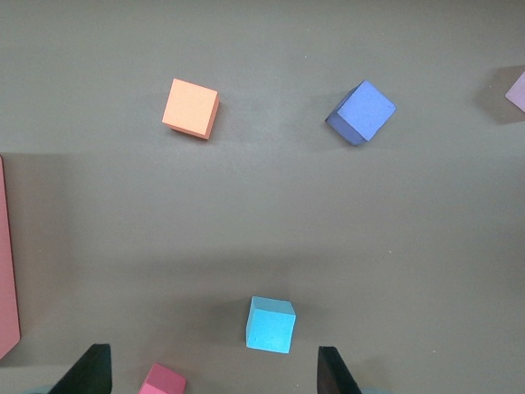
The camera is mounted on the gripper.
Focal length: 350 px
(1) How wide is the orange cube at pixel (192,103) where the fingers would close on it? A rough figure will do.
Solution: 6 cm
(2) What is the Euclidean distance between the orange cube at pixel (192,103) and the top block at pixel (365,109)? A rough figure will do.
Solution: 23 cm
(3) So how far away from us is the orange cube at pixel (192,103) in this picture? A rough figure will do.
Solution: 45 cm
